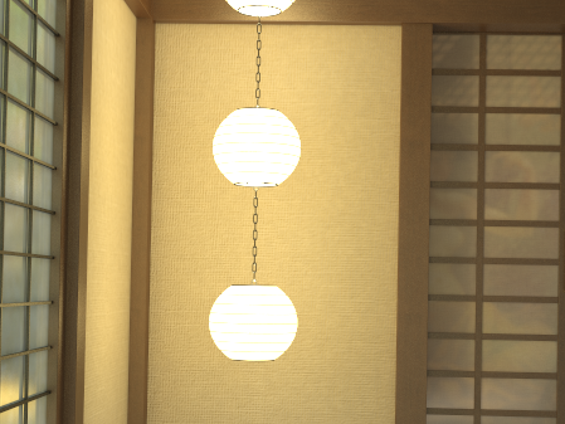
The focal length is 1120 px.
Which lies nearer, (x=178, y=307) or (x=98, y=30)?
(x=98, y=30)

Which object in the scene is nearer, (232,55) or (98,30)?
(98,30)

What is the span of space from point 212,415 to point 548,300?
1682mm

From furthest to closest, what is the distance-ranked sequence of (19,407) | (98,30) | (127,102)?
(127,102), (98,30), (19,407)

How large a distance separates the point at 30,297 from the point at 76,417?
1.83 ft

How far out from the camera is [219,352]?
5.21 metres

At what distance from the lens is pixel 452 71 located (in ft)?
17.6

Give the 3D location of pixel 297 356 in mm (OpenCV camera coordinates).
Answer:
(70, 676, 5190)

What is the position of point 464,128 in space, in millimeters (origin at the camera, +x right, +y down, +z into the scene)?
(873, -396, 5360)

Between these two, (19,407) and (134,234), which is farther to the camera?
(134,234)

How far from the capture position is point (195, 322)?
17.1 ft

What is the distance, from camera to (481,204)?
533 centimetres

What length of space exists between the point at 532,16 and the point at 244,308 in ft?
6.55

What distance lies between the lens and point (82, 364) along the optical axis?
3.91m

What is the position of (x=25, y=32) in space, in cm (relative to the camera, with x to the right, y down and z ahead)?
(-78, -54, 341)

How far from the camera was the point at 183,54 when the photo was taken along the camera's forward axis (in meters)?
5.31

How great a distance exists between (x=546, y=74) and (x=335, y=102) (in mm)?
1027

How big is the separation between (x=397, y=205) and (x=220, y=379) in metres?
1.16

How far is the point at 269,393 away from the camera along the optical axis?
5.18 meters

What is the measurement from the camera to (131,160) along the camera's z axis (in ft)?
16.9

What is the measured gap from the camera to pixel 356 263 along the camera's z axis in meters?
5.21

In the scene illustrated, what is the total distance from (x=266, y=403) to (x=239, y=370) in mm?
196

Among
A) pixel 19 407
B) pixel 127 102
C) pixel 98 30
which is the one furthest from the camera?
pixel 127 102
